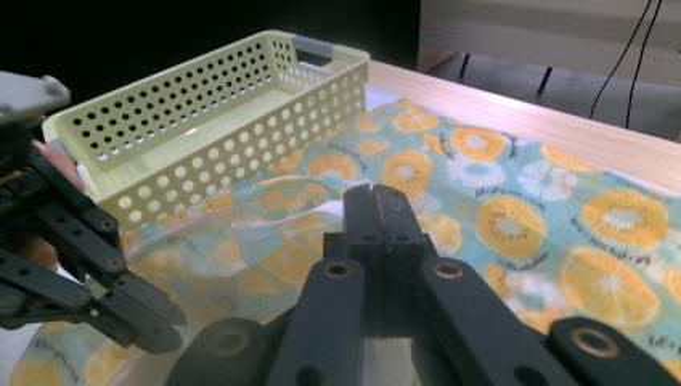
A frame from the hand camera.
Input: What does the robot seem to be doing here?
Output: It seems to be handling something on the patterned cloth near a basket, though the exact task isn't clear.
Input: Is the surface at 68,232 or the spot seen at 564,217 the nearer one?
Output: The surface at 68,232.
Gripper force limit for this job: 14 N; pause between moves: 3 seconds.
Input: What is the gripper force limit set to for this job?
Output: The gripper force limit is set to 14 N.
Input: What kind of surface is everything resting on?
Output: It looks like a light wooden table partly covered by a fruit-patterned cloth.
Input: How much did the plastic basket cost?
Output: I can't tell its price from the photo.
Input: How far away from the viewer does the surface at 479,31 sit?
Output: 55 inches.
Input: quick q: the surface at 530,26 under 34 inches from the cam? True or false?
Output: False.
